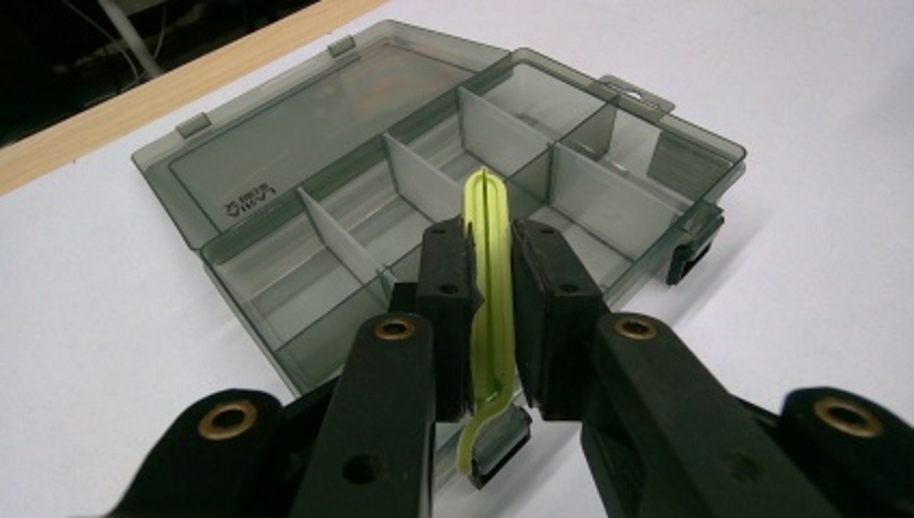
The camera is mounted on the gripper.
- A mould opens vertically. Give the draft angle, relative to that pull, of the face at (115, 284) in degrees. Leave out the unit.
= 90
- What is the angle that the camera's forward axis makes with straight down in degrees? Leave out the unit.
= 36
